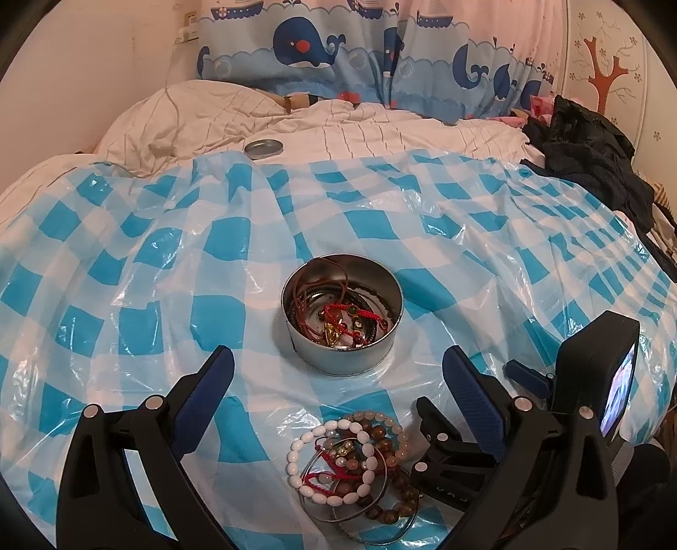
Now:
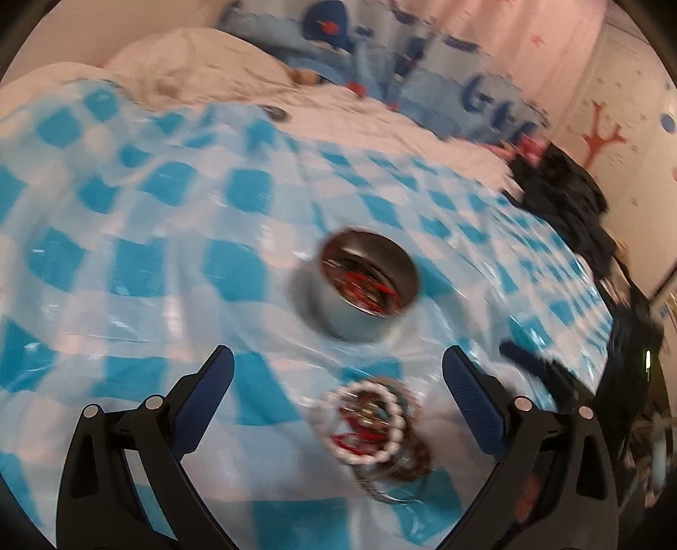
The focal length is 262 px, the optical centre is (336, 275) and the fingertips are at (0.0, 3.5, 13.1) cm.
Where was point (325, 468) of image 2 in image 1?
[297, 515]
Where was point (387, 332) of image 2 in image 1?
[377, 361]
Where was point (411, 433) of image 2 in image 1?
[398, 472]
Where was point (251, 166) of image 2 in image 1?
[228, 214]
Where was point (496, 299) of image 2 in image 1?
[509, 301]
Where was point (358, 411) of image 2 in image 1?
[334, 448]
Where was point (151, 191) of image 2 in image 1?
[143, 260]
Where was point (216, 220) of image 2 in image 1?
[198, 276]
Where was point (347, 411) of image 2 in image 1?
[322, 449]
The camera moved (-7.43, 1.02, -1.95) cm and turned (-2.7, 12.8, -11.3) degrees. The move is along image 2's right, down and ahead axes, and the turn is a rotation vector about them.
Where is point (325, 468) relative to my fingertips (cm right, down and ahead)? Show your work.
In image 1: (297, 515)
Lens distortion: too large to triangulate
Depth ≈ 12.6 cm
Right of the camera ≈ -0.7 cm
Down from the camera ≈ 11.7 cm
From the fingertips = (right, down, depth) - fingertips = (-0.7, 11.7, 12.6) - (0.0, 3.5, 13.1) = (-0.7, 8.2, -0.5) cm
Would closing now pinch that exact spot? no
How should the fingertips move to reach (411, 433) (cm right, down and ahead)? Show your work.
In image 1: (398, 472)
Lens distortion: too large to triangulate
Depth ≈ 16.4 cm
Right of the camera ≈ 5.7 cm
Down from the camera ≈ 11.9 cm
From the fingertips = (right, down, depth) - fingertips = (5.7, 11.9, 16.4) - (0.0, 3.5, 13.1) = (5.7, 8.4, 3.3) cm
Would closing now pinch that exact spot? no
